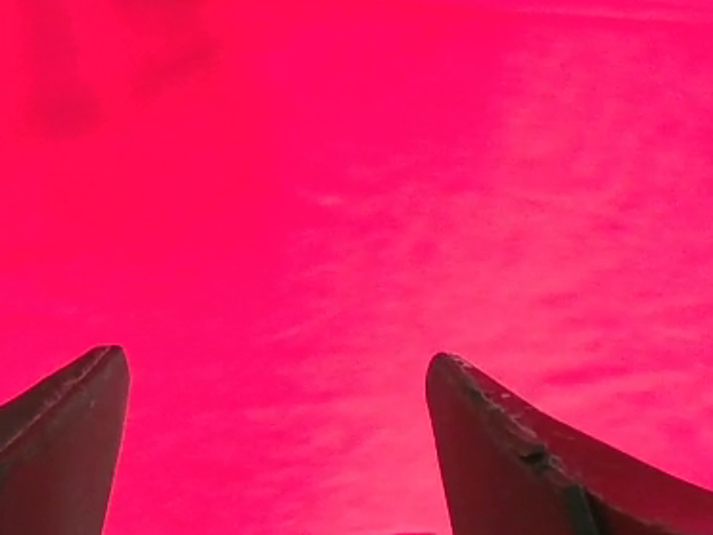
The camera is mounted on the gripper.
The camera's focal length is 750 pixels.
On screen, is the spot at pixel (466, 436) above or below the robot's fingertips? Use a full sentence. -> In the frame, the spot at pixel (466, 436) is below the robot's fingertips.
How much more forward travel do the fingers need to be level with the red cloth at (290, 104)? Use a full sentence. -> The approach-axis offset between the TCP and the red cloth at (290, 104) is 0.087 metres.
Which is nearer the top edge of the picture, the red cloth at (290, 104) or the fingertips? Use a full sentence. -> The red cloth at (290, 104) is closer to the top edge than the fingertips.
